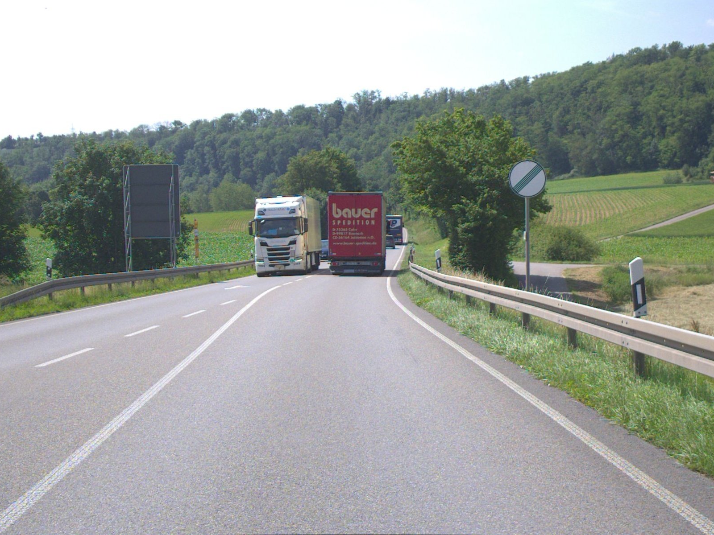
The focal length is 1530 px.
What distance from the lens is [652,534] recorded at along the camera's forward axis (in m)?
7.85

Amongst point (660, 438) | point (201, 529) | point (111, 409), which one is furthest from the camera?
point (111, 409)

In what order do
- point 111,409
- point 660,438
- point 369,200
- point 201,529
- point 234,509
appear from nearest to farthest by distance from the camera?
point 201,529, point 234,509, point 660,438, point 111,409, point 369,200

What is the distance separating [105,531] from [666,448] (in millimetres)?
4783

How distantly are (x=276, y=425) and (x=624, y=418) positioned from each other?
2.89m

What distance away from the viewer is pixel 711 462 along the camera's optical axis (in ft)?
32.6

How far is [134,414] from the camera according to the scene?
13282 millimetres

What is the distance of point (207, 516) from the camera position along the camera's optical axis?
8270 mm

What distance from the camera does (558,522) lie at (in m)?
8.12

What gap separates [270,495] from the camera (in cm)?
907

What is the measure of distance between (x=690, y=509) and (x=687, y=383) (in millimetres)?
5005

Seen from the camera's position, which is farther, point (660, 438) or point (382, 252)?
point (382, 252)

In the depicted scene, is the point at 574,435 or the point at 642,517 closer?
the point at 642,517

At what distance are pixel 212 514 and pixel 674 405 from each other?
503 cm

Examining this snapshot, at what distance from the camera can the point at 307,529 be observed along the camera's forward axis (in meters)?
7.97

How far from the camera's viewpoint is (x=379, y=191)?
70.5 meters

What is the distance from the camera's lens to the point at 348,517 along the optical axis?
27.3 feet

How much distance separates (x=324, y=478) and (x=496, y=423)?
10.7 feet

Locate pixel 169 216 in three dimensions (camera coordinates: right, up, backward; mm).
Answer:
(-8422, 2280, -68701)

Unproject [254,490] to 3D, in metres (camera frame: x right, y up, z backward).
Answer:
(-0.62, -1.35, -9.29)

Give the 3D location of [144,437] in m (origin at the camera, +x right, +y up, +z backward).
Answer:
(-1.64, -1.30, -11.79)

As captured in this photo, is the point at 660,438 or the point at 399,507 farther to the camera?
the point at 660,438

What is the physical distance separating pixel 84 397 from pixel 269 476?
5.42m
